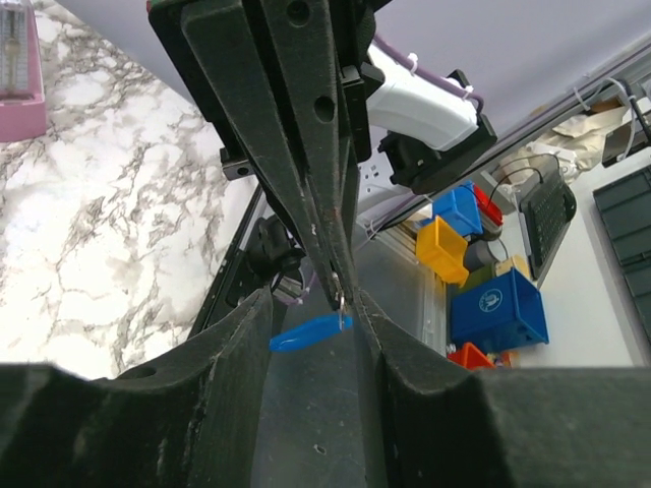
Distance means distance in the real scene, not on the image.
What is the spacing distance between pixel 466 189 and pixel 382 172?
83.3cm

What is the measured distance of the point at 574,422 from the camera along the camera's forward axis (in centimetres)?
3.0

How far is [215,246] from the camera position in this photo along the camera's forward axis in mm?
697

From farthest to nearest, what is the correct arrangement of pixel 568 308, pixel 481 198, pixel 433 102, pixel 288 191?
1. pixel 568 308
2. pixel 481 198
3. pixel 433 102
4. pixel 288 191

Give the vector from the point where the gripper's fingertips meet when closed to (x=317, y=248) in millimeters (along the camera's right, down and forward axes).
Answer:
(2, -19, 12)

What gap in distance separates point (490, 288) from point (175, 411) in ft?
8.642

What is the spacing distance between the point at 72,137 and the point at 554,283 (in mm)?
2601

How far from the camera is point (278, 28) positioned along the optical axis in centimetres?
13.4

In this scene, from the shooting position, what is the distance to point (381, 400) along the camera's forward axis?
74 millimetres

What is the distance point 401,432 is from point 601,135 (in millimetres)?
1546

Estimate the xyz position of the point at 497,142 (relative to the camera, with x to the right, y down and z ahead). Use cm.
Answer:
(33.0, -20.6, 77.0)

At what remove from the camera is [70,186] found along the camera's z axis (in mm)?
577

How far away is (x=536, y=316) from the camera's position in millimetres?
2310

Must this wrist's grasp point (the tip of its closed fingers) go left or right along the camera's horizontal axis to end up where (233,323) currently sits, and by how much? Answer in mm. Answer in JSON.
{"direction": "left", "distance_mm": 19}

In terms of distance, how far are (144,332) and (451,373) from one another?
57.1cm

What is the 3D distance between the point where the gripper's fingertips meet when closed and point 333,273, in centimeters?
2.0

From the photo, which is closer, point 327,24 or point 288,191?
point 327,24

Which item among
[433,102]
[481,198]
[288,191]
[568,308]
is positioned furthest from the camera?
[568,308]

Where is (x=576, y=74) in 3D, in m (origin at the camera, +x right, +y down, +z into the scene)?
(0.424, -0.298, 0.673)

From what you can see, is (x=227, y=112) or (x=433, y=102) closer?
(x=227, y=112)

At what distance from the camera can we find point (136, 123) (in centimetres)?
69.7

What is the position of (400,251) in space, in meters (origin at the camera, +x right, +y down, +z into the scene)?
(0.191, 0.007, 1.060)

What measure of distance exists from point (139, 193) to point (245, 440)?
0.626 metres

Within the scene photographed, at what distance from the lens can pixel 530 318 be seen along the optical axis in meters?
2.314

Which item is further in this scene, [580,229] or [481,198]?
[580,229]

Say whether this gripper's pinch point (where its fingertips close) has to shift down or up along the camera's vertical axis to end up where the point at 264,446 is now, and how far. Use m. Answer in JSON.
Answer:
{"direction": "down", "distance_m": 0.283}

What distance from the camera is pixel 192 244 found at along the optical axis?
670 millimetres
